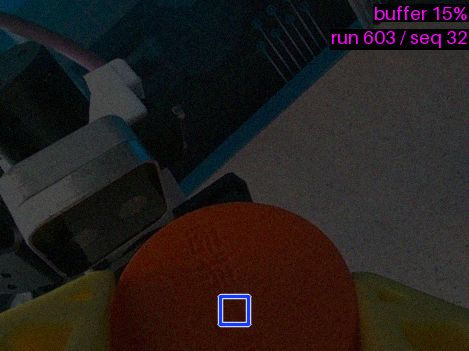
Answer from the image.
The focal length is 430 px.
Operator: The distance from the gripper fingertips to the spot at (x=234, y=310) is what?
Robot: 1.7 cm
